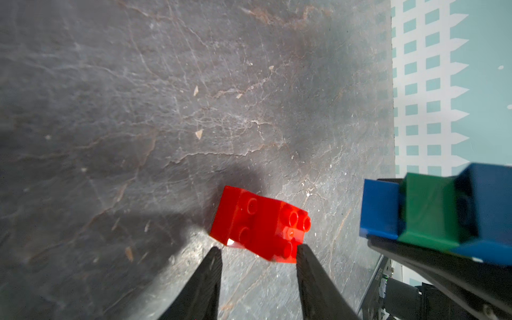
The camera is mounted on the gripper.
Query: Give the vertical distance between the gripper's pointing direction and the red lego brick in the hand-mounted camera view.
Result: 0.4 centimetres up.
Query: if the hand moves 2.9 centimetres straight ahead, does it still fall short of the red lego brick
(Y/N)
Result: N.
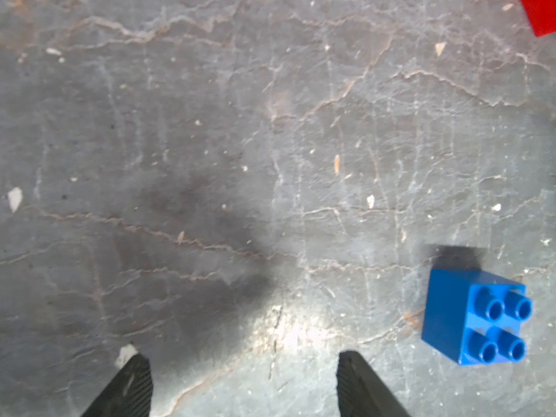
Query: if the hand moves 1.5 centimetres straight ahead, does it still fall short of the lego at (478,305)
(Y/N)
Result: Y.
